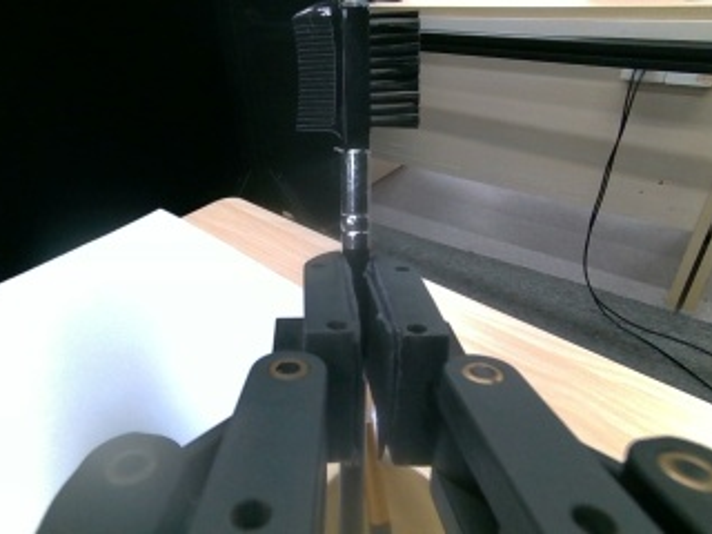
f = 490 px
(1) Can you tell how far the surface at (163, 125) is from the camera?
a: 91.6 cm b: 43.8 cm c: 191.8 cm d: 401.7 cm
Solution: a
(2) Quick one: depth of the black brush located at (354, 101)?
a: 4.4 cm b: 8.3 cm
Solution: b
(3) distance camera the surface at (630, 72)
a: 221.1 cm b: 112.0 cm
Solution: b
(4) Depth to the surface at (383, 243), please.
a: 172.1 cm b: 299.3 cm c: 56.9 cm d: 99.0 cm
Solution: a
